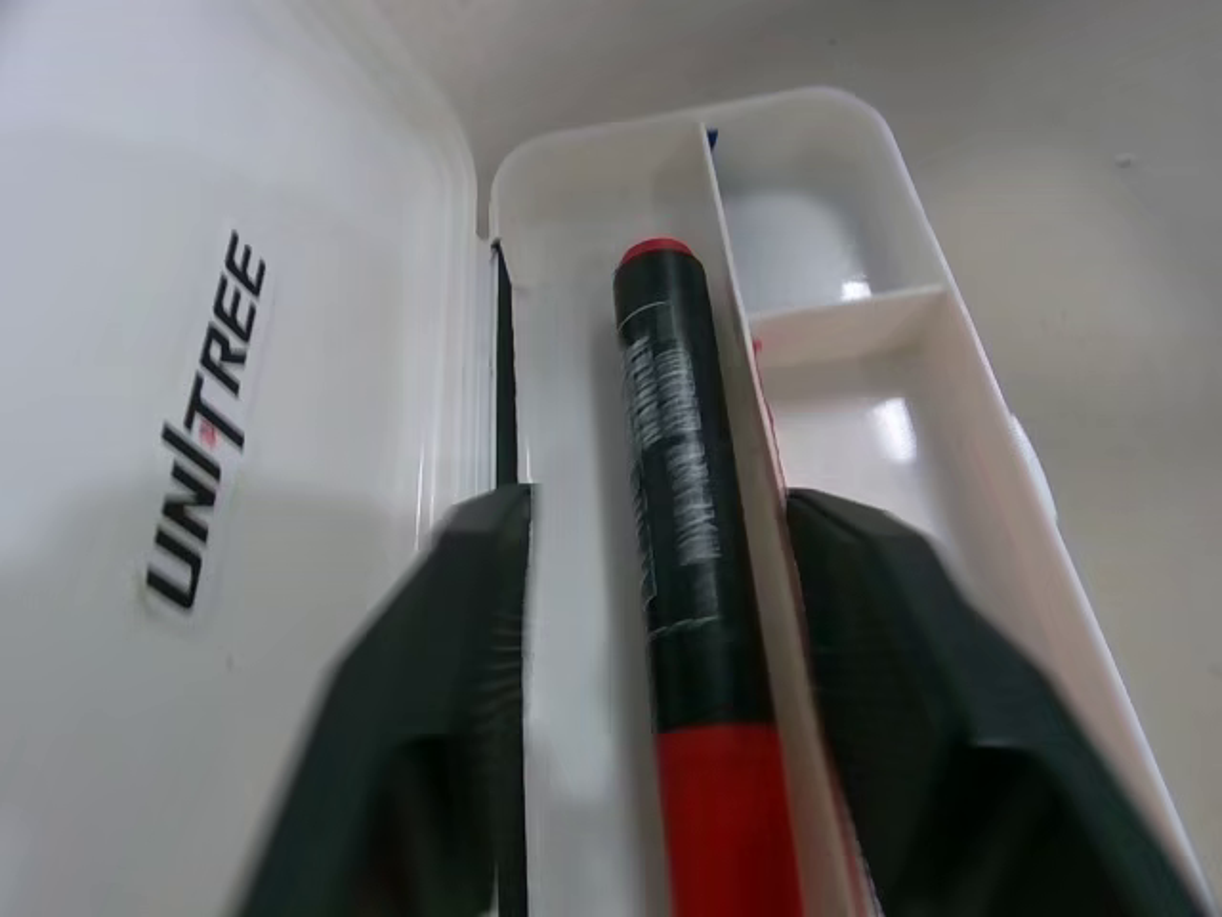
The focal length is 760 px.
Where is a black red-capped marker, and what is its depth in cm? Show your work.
Position in the image: (678, 554)
Opposite edges: (642, 587), (751, 575)
Size in the image = √((751 - 642)² + (587 - 575)²) = 110 px
True size ≈ 1.7 cm
Depth = focal length · true size / size in the image = 760 · 1.7 / 110 = 11.7 cm
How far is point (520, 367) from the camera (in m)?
0.147
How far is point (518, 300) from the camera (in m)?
0.154
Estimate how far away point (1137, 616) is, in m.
0.105
